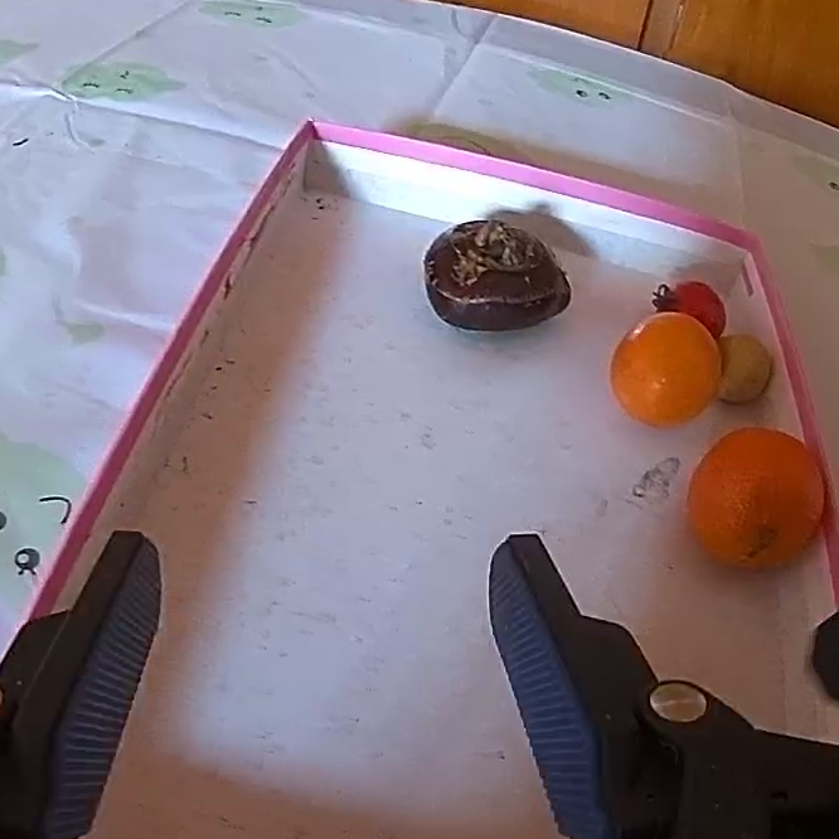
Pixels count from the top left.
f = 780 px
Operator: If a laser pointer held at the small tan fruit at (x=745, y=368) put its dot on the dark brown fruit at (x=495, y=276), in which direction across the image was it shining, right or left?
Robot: left
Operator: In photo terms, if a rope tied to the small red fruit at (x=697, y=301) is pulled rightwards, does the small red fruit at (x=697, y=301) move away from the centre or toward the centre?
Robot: away from the centre
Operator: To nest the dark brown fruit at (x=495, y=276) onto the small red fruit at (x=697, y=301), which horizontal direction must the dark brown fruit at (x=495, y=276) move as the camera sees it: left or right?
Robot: right
